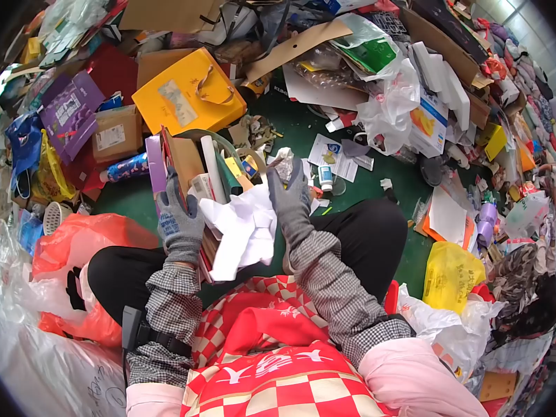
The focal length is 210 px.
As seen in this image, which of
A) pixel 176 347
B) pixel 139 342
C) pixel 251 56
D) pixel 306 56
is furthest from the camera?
pixel 251 56

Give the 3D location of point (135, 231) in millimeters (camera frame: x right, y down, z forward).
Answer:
(-337, 54, 421)

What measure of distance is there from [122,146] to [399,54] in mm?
1151

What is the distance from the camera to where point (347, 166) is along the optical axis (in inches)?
33.52

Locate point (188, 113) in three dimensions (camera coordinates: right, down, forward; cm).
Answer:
(-32.3, -34.2, 66.6)

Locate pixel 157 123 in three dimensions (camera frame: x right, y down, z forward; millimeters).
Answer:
(-433, -307, 634)

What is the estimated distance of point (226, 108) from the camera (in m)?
0.702

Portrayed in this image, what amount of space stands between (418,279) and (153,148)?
1.139 metres

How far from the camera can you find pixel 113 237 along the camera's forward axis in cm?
40.5

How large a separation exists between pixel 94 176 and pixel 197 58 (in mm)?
638

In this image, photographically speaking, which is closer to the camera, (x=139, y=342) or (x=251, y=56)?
(x=139, y=342)

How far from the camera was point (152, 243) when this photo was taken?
17.54 inches

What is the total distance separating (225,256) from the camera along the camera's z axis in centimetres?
31.5

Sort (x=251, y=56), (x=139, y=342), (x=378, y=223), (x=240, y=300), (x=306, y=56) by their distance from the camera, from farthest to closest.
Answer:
(x=251, y=56), (x=306, y=56), (x=240, y=300), (x=378, y=223), (x=139, y=342)

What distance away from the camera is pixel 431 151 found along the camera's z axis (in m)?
0.803

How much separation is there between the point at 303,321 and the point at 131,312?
28.3 cm

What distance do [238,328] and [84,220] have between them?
1.549ft

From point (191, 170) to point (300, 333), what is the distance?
0.417m

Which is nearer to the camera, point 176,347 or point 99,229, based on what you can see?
point 176,347

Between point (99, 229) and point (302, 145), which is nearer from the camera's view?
point (99, 229)

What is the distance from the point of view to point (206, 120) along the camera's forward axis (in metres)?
0.690

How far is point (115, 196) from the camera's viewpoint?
2.401 ft

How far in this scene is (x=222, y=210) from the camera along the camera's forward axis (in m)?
0.398
